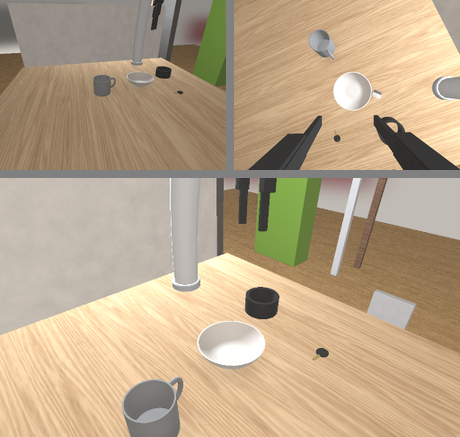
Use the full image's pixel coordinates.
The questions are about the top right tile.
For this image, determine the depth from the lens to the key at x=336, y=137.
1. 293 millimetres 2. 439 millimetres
2
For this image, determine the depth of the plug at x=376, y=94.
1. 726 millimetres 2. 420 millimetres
2
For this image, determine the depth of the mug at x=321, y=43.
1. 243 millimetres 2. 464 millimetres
2
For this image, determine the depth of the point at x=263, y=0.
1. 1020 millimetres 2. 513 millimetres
2
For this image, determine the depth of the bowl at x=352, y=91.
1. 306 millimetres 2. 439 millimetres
2
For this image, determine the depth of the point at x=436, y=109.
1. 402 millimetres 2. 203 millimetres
1
